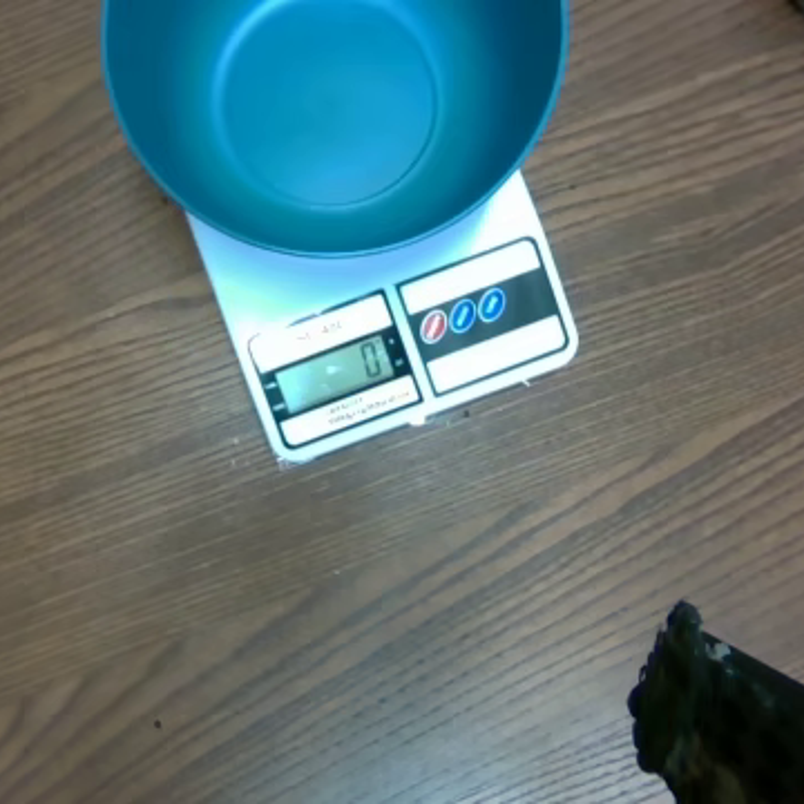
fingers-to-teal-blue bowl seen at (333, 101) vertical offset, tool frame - up by 2.0 inches
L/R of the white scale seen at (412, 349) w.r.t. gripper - right
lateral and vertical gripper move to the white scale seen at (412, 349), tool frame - right by 1.8 inches, then down by 2.1 inches
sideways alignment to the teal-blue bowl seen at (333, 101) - right by 0.4 inches
